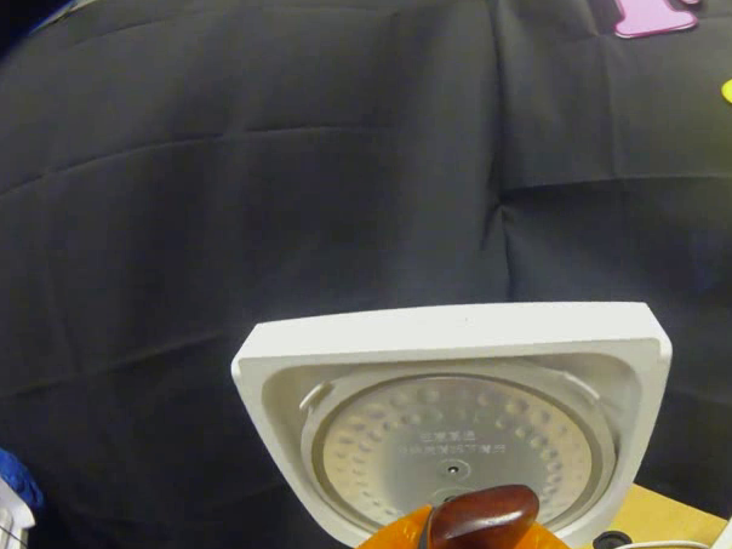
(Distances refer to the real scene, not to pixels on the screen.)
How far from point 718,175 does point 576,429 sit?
48.2cm

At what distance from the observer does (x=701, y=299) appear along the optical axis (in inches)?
15.54

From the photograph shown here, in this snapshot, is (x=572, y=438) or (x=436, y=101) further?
(x=436, y=101)

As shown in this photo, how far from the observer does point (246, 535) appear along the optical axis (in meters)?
0.83

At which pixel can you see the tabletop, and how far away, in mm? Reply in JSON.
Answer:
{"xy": [651, 519], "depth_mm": 397}

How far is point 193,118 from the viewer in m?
0.74

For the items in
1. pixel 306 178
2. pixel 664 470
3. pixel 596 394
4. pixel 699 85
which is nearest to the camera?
pixel 596 394

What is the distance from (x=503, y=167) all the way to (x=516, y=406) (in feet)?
2.11

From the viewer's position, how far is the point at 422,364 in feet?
0.61

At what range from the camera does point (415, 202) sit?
29.64 inches

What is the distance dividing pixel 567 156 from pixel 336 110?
0.50m

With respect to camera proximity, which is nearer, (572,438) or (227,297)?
(572,438)

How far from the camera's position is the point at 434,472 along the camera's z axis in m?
0.22

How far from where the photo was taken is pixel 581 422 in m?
0.17

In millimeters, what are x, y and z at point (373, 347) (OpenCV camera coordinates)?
(3, 38, 181)

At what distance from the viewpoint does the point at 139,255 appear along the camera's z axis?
72.8cm

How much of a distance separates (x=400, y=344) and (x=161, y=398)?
78.9 centimetres

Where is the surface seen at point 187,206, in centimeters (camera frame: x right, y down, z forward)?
(-38.8, -17.7, 77.1)
